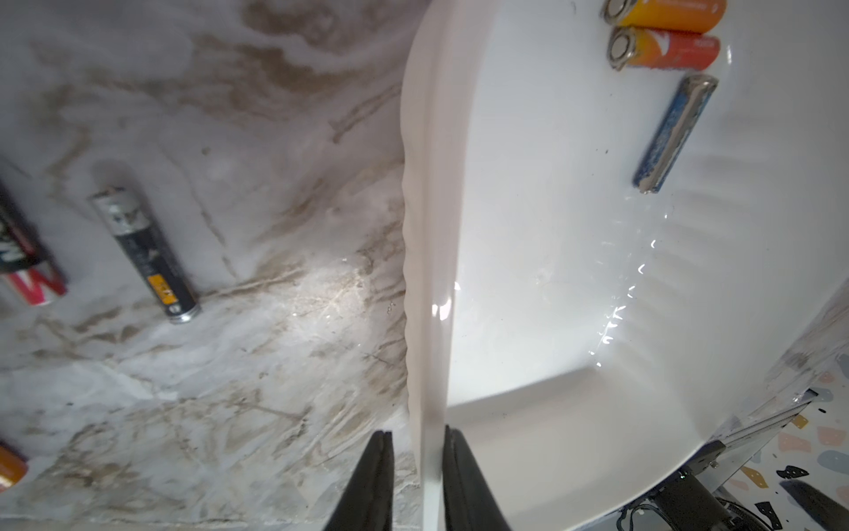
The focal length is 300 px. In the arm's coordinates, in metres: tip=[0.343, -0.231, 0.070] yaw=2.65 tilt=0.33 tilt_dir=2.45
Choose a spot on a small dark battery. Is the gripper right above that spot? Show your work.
Small dark battery: at (131, 225)
Spot straight below the gripper: (419, 445)
Error right in the image ≈ -0.072 m
Error up in the image ≈ 0.060 m
Image right, in the arm's axes = (cos(yaw), sin(yaw)) = (cos(2.65), sin(2.65)) = (-0.882, 0.472)
Image up, in the arm's axes = (-sin(yaw), cos(yaw)) = (-0.472, -0.882)
Move = error right × image right + error up × image up = -0.072 × (-0.882, 0.472) + 0.060 × (-0.472, -0.882) = (0.035, -0.087) m
Target = tip + move = (0.343, -0.231) + (0.035, -0.087) = (0.378, -0.318) m
Length of the move = √(0.035² + (-0.087)²) = 0.094 m
Lined up (within 0.02 m)? 0.094 ≥ 0.02, so no
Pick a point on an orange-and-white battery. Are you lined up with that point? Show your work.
Orange-and-white battery: at (650, 48)
Spot straight below the gripper: (419, 445)
Error right in the image ≈ 0.099 m
Error up in the image ≈ 0.103 m
Image right, in the arm's axes = (cos(yaw), sin(yaw)) = (cos(2.65), sin(2.65)) = (-0.882, 0.472)
Image up, in the arm's axes = (-sin(yaw), cos(yaw)) = (-0.472, -0.882)
Move = error right × image right + error up × image up = 0.099 × (-0.882, 0.472) + 0.103 × (-0.472, -0.882) = (-0.136, -0.044) m
Target = tip + move = (0.343, -0.231) + (-0.136, -0.044) = (0.207, -0.275) m
Length of the move = √((-0.136)² + (-0.044)²) = 0.143 m
Lined up (within 0.02 m)? 0.143 ≥ 0.02, so no
